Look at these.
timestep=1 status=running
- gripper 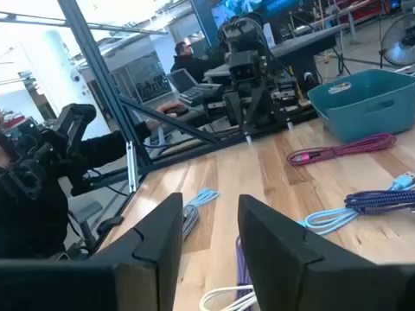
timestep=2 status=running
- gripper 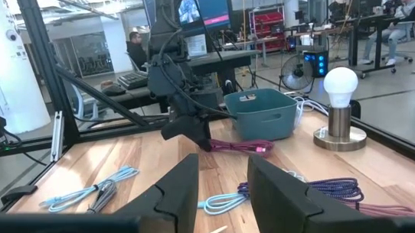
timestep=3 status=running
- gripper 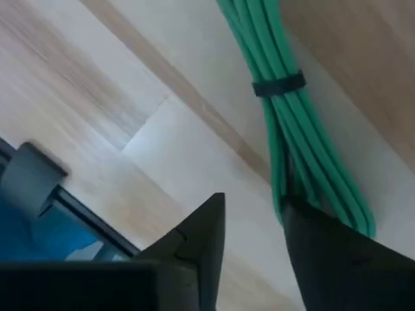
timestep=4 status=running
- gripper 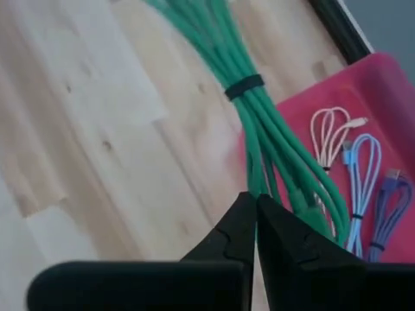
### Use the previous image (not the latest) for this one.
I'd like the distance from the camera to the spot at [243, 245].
approximately 13.6 cm

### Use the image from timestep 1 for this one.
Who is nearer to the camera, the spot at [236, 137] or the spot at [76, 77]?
the spot at [236, 137]

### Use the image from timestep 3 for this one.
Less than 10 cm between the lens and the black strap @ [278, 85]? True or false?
true

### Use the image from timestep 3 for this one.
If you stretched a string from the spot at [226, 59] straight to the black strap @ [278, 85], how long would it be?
approximately 1.9 cm

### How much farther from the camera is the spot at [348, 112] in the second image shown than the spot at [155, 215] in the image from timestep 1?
41.2 cm

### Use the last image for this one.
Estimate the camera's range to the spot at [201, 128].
approximately 31.8 cm

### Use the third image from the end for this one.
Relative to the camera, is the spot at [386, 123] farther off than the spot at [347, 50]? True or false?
false

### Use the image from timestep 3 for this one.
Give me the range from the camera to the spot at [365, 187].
approximately 9.2 cm

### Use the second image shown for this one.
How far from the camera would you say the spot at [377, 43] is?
approximately 411.3 cm

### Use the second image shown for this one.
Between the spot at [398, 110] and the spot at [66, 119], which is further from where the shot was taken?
the spot at [398, 110]

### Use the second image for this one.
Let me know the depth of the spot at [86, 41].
approximately 420.7 cm

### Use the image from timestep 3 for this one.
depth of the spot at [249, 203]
approximately 11.9 cm

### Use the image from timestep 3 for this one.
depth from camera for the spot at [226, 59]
approximately 8.7 cm

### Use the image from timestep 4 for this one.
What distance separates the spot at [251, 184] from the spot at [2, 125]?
approximately 30.4 cm

